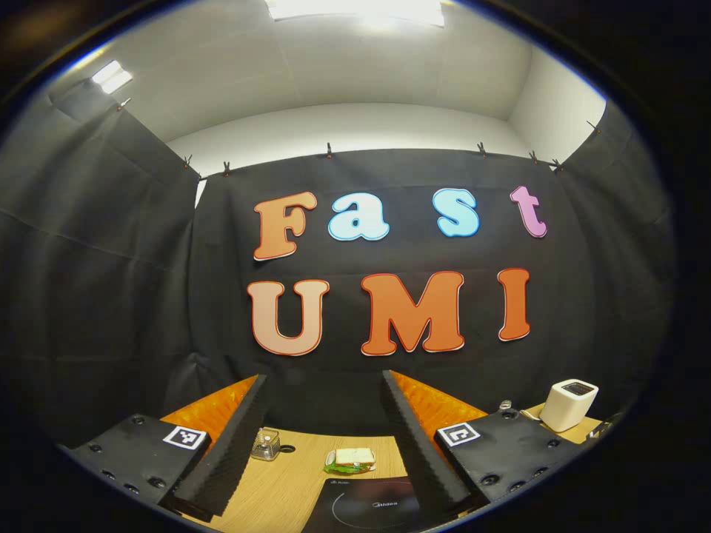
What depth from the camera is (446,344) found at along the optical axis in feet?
2.393

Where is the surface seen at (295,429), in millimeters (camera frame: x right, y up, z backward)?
(-198, -721, -689)

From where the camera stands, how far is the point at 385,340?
756 millimetres

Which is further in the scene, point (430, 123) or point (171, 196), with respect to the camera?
point (430, 123)

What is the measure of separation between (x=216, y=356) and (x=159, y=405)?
0.343 m

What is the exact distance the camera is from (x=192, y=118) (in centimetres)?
157.8

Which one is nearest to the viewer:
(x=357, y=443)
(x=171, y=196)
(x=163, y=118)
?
(x=357, y=443)

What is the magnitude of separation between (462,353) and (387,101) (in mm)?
2572

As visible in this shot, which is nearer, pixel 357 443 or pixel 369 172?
pixel 357 443

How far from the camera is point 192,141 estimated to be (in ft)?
5.928

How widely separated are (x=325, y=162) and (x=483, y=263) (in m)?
0.813

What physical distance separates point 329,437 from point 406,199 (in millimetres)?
1056

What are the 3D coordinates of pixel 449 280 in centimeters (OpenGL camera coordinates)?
(32.8, -5.3, -77.8)

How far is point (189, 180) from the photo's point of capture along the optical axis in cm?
89.2

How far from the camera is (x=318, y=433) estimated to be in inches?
26.79

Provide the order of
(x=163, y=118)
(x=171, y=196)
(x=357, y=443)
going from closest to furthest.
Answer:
1. (x=357, y=443)
2. (x=171, y=196)
3. (x=163, y=118)

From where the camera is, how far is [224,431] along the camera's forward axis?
0.066 metres

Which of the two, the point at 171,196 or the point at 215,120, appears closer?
the point at 171,196

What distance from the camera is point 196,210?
0.894 m

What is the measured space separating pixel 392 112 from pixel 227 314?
2.318 meters

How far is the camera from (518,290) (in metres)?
0.728

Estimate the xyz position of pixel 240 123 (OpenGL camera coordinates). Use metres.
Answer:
(-1.103, 1.688, -1.800)

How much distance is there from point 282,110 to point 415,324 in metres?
2.512
